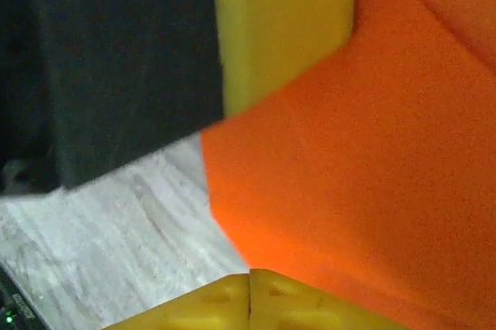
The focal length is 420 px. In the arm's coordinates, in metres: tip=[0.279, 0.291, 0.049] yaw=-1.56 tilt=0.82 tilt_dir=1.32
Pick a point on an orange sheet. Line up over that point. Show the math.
Orange sheet: pixel (369, 184)
Spot straight below the gripper: (333, 241)
Gap right in the picture ≈ 0.010 m
Gap up in the picture ≈ 0.019 m
Picture right, in the arm's axes = (cos(yaw), sin(yaw)) = (cos(-1.56), sin(-1.56)) = (0.011, -1.000)
Picture up, in the arm's axes = (-sin(yaw), cos(yaw)) = (1.000, 0.011)
Move = gap right × picture right + gap up × picture up = 0.010 × (0.011, -1.000) + 0.019 × (1.000, 0.011) = (0.019, -0.010) m
New position = tip + move = (0.279, 0.291) + (0.019, -0.010) = (0.298, 0.281) m
Distance to move = √(0.019² + (-0.010)²) = 0.021 m
Lined up before moving (within 0.02 m)? 0.021 ≥ 0.02, so no
